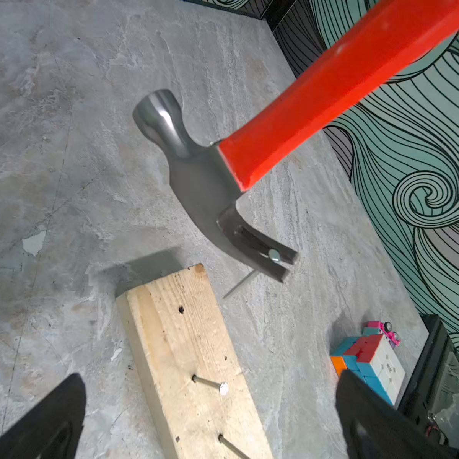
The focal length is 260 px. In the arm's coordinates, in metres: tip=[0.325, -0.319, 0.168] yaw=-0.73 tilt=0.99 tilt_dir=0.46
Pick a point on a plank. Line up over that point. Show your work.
Plank: pixel (170, 310)
Spot straight below the gripper: (120, 367)
Gap right in the picture ≈ 0.027 m
Gap up in the picture ≈ 0.042 m
Picture right, in the arm's axes = (cos(yaw), sin(yaw)) = (cos(-0.73), sin(-0.73)) = (0.745, -0.667)
Picture up, in the arm's axes = (-sin(yaw), cos(yaw)) = (0.667, 0.745)
Move = gap right × picture right + gap up × picture up = 0.027 × (0.745, -0.667) + 0.042 × (0.667, 0.745) = (0.048, 0.013) m
Goal = tip + move = (0.325, -0.319) + (0.048, 0.013) = (0.373, -0.306) m
Distance to move = √(0.048² + 0.013²) = 0.050 m
Already lined up (within 0.02 m)? 0.050 ≥ 0.02, so no
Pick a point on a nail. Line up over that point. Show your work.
Nail: pixel (221, 386)
Spot straight below the gripper: (120, 367)
Gap right in the picture ≈ 0.065 m
Gap up in the picture ≈ -0.011 m
Picture right, in the arm's axes = (cos(yaw), sin(yaw)) = (cos(-0.73), sin(-0.73)) = (0.745, -0.667)
Picture up, in the arm's axes = (-sin(yaw), cos(yaw)) = (0.667, 0.745)
Move = gap right × picture right + gap up × picture up = 0.065 × (0.745, -0.667) + (-0.011) × (0.667, 0.745) = (0.041, -0.052) m
Goal = tip + move = (0.325, -0.319) + (0.041, -0.052) = (0.366, -0.371) m
Distance to move = √(0.041² + (-0.052)²) = 0.066 m
Already lined up (within 0.02 m)? 0.066 ≥ 0.02, so no
